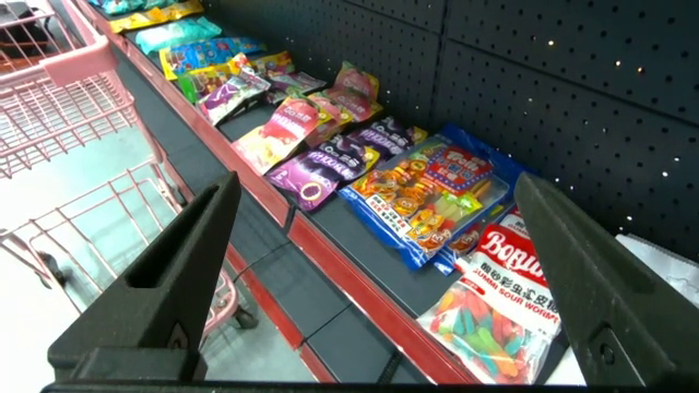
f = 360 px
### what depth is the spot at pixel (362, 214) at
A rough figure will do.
488 millimeters

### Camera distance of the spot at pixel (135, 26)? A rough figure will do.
1080 millimeters

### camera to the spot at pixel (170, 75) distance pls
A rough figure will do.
825 millimeters

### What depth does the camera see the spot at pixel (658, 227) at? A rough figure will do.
436 millimeters

